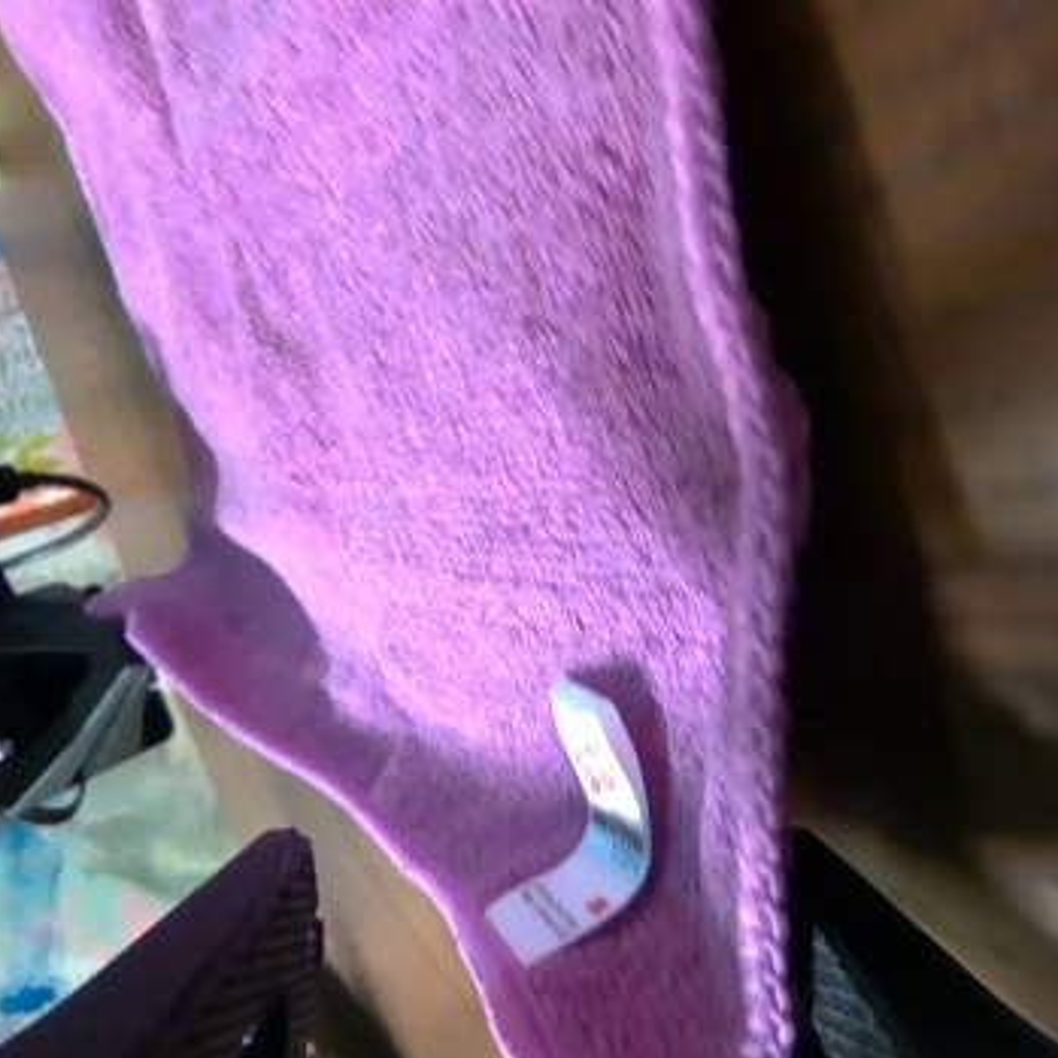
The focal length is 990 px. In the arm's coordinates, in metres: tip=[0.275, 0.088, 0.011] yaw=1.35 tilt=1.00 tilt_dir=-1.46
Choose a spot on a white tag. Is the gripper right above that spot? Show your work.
White tag: at (571, 898)
Spot straight below the gripper: (692, 796)
Offset right in the image ≈ -0.009 m
Offset up in the image ≈ -0.027 m
Image right, in the arm's axes = (cos(yaw), sin(yaw)) = (cos(1.35), sin(1.35)) = (0.219, 0.976)
Image up, in the arm's axes = (-sin(yaw), cos(yaw)) = (-0.976, 0.219)
Move = offset right × image right + offset up × image up = -0.009 × (0.219, 0.976) + (-0.027) × (-0.976, 0.219) = (0.024, -0.015) m
New position = tip + move = (0.275, 0.088) + (0.024, -0.015) = (0.299, 0.073) m
Distance to move = √(0.024² + (-0.015)²) = 0.028 m
Lined up (within 0.02 m)? 0.028 ≥ 0.02, so no
